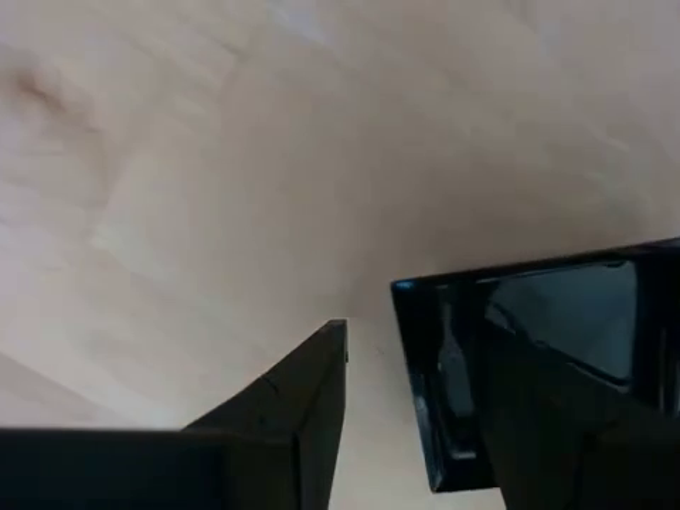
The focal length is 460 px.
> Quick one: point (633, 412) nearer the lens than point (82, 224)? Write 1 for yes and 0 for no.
1
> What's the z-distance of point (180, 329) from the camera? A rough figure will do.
5in
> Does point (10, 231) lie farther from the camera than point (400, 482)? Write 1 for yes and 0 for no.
0
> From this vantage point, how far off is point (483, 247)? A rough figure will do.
4in
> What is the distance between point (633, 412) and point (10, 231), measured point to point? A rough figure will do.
5in
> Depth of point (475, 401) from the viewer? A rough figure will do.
4in
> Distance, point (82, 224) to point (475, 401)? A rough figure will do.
4in
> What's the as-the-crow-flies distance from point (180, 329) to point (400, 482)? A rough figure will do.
3in
